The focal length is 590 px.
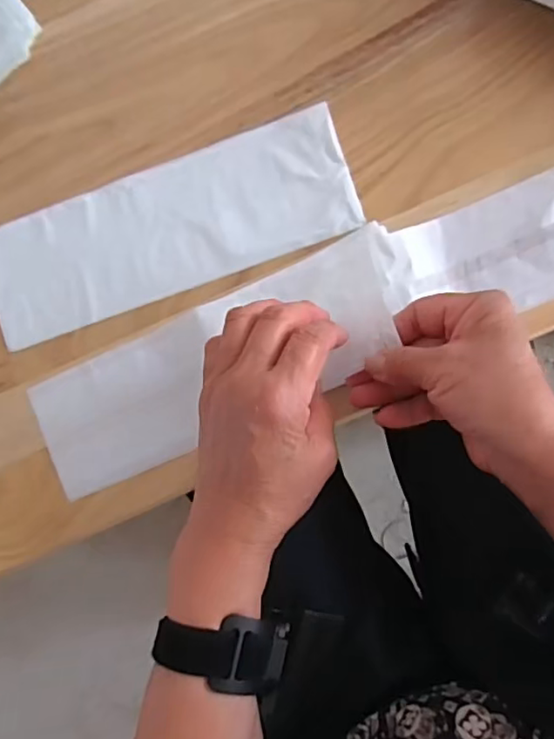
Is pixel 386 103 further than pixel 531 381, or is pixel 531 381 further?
pixel 386 103

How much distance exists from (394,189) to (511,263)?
8.7 centimetres

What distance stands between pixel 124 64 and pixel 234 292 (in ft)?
0.580

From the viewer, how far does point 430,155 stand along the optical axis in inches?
15.24

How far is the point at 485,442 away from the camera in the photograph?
10.80 inches

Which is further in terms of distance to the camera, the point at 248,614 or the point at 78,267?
the point at 78,267

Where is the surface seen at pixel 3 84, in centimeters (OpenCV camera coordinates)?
(-18.2, -18.7, 44.3)

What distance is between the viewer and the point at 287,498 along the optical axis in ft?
0.949

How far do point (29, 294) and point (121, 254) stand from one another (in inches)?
2.72

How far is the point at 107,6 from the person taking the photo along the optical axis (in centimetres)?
43.7

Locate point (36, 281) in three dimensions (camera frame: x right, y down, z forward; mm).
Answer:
(-159, -54, 419)

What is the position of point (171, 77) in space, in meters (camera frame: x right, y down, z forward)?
(-0.068, -0.190, 0.430)

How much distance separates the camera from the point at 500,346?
0.278m

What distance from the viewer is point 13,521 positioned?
40.0 centimetres

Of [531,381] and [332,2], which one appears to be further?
[332,2]

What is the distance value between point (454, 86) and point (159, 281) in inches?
8.86

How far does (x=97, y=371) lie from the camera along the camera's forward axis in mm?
403

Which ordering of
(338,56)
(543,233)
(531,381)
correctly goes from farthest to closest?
(338,56), (543,233), (531,381)

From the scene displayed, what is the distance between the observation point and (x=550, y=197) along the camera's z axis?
1.199ft

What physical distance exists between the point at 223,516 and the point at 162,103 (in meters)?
0.293

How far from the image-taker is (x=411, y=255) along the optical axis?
1.215 ft

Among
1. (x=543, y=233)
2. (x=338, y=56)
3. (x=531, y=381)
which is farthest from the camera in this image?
(x=338, y=56)

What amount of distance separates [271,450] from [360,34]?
287mm
